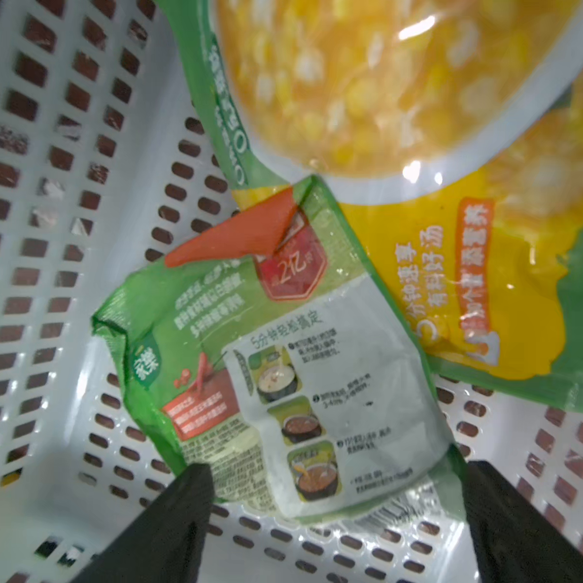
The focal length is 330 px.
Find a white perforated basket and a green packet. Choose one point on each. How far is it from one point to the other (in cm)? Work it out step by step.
White perforated basket: at (44, 173), depth ≈ 11.1 cm
Green packet: at (271, 363), depth ≈ 10.6 cm
Difference in the image plane ≈ 9.9 cm
Depth difference = 11.1 − 10.6 = 0.5 cm
Straight-line distance = √(difference in the image plane² + depth difference²) = √(9.9² + 0.5²) = 9.9 cm
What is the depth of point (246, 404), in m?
0.112
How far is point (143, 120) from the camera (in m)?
0.136
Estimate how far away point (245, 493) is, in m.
0.118
